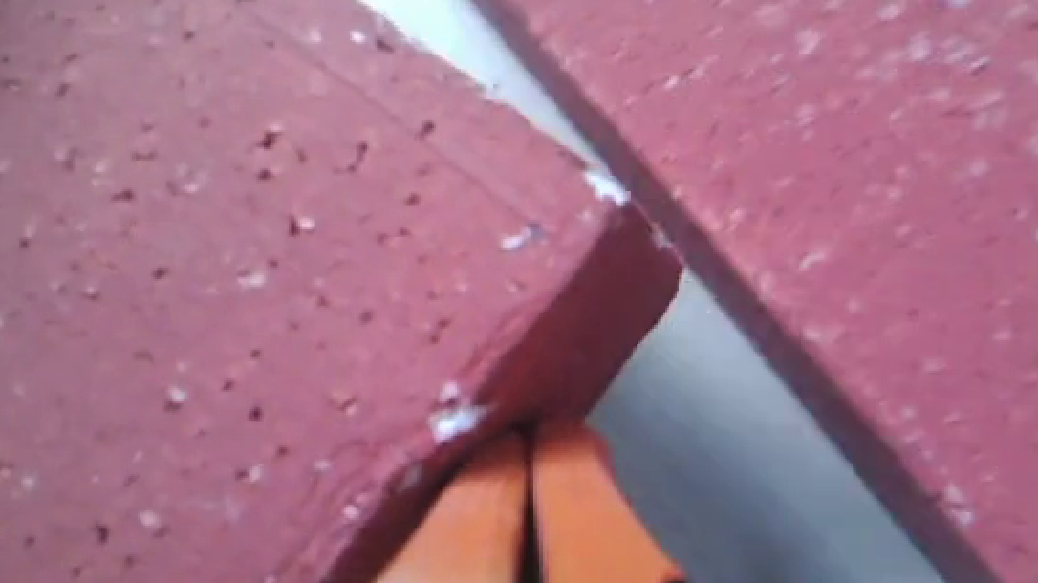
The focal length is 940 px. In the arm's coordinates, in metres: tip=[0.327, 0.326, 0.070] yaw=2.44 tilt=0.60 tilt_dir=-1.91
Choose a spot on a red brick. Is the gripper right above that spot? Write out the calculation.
Red brick: pixel (239, 243)
Where the gripper would land: (619, 471)
Error right in the image ≈ -0.029 m
Error up in the image ≈ 0.028 m
Image right, in the arm's axes = (cos(yaw), sin(yaw)) = (cos(2.44), sin(2.44)) = (-0.764, 0.645)
Image up, in the arm's axes = (-sin(yaw), cos(yaw)) = (-0.645, -0.764)
Move = error right × image right + error up × image up = -0.029 × (-0.764, 0.645) + 0.028 × (-0.645, -0.764) = (0.004, -0.040) m
Goal = tip + move = (0.327, 0.326) + (0.004, -0.040) = (0.331, 0.286) m
Length of the move = √(0.004² + (-0.040)²) = 0.040 m
Lined up (within 0.02 m)? 0.040 ≥ 0.02, so no
